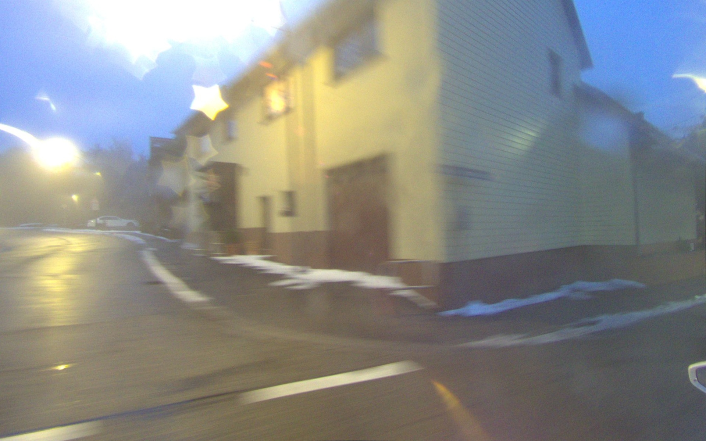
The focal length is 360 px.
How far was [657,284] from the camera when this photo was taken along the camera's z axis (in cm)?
966

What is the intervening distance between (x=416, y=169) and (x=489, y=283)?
109 inches

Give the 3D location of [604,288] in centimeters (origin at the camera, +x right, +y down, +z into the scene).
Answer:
(618, 156, 899)

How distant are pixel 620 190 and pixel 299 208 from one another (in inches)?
356

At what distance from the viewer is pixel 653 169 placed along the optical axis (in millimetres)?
11792

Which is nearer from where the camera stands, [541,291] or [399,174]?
[399,174]

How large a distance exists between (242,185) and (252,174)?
0.96 meters

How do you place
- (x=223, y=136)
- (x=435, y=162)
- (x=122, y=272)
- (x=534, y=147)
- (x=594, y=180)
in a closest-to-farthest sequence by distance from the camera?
1. (x=435, y=162)
2. (x=534, y=147)
3. (x=122, y=272)
4. (x=594, y=180)
5. (x=223, y=136)

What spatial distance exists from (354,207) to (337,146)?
1432 millimetres

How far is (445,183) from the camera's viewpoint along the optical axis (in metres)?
6.40

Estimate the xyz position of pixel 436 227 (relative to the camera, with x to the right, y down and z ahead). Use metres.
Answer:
(1.40, 0.07, 6.30)

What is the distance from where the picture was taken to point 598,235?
10692 millimetres

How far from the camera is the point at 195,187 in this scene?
661 inches

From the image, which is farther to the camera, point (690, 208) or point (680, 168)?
point (690, 208)

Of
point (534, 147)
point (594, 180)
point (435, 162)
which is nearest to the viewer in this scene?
point (435, 162)

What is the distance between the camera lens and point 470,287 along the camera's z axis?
6.93 m

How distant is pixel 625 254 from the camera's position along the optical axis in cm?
1022

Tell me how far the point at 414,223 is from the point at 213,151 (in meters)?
10.9

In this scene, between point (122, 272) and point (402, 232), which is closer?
point (402, 232)

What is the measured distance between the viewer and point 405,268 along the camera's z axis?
675cm

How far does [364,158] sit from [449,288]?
3.22m

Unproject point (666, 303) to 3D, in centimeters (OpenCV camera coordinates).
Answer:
(642, 160, 747)

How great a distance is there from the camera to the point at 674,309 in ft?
23.7
